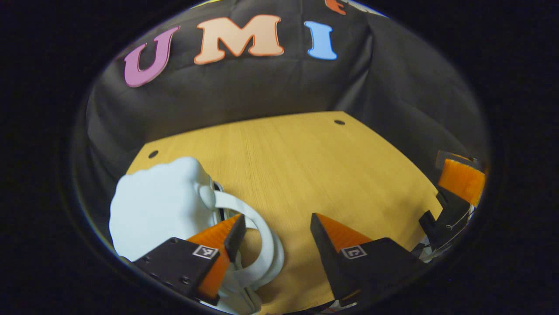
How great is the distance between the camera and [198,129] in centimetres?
54.5

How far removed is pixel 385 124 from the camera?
2.133 ft

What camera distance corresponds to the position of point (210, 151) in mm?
429

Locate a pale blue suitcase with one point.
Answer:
(159, 205)

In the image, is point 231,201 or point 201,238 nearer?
point 201,238

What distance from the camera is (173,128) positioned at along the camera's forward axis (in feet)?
1.592

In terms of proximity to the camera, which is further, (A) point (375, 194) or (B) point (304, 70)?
(B) point (304, 70)

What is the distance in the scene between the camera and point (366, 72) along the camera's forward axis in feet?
1.835

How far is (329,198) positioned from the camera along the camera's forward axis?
0.294 meters

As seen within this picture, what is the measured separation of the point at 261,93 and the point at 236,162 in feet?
1.178

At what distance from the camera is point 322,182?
0.331 metres

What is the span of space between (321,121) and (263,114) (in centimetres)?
27.1

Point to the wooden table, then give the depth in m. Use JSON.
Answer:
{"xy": [305, 166], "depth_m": 0.376}

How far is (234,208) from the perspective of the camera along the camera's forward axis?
19.4 centimetres

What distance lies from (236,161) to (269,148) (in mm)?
114

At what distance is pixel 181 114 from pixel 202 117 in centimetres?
10.1

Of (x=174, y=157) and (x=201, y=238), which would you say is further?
(x=174, y=157)

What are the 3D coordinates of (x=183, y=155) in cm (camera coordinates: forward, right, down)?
(41.1, -33.8, -2.0)

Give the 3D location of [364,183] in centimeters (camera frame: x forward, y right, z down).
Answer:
(32.4, 23.0, 6.9)
